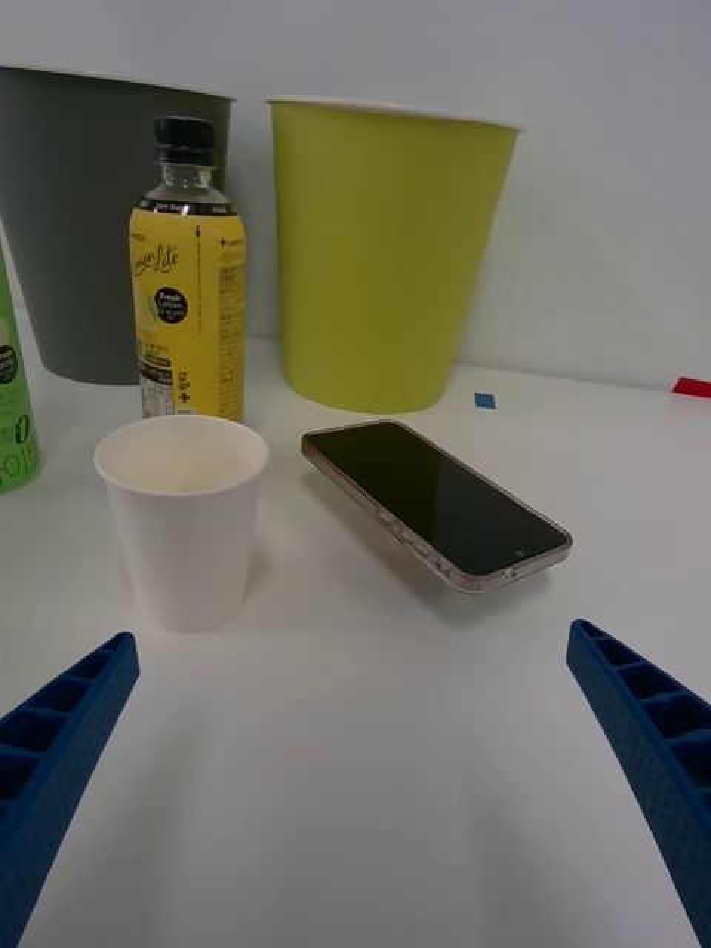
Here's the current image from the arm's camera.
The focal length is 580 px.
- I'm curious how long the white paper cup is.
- Estimated 10 centimeters.
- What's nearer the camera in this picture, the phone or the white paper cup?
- The nearer one is the white paper cup.
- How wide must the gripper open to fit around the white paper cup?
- I'd say 6 centimeters.
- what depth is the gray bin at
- Depth: 41 centimeters.
